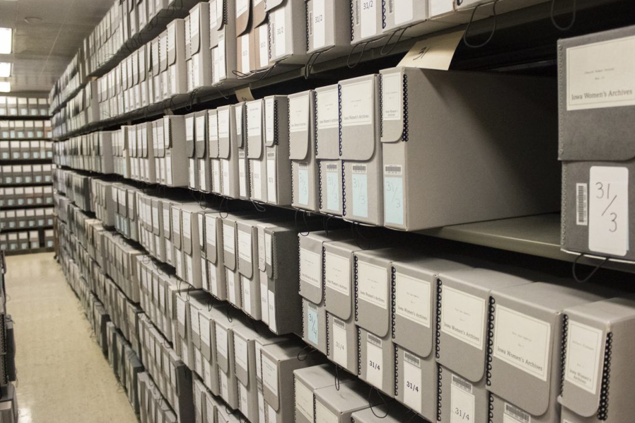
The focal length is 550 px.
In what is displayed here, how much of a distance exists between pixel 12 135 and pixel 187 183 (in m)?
7.77

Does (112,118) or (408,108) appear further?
(112,118)

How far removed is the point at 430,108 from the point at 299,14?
0.50m

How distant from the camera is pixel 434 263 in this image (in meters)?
1.08

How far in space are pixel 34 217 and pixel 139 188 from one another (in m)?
6.31

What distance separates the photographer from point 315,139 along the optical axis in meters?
1.33

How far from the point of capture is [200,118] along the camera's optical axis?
2.10m

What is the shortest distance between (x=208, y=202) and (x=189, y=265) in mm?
340

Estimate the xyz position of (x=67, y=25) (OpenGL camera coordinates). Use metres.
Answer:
(-2.26, 1.69, -5.00)

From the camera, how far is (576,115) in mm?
703

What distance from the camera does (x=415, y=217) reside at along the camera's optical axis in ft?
3.34

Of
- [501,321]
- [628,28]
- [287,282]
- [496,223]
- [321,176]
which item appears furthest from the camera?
[287,282]

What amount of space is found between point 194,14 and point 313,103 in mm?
982

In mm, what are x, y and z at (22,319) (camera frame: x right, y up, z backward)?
(-2760, -1016, -5211)

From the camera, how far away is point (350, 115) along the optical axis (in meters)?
1.14

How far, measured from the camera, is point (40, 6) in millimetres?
4351

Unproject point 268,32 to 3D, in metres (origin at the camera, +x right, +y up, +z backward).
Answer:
(-0.13, 0.48, -1.48)

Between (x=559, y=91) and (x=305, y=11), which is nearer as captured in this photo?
(x=559, y=91)

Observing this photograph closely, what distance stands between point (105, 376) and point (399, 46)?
11.9 feet

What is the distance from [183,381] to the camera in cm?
248

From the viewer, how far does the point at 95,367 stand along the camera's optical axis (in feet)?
13.6

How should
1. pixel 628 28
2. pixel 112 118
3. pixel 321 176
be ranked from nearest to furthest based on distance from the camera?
pixel 628 28 < pixel 321 176 < pixel 112 118

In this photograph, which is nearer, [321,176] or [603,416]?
[603,416]
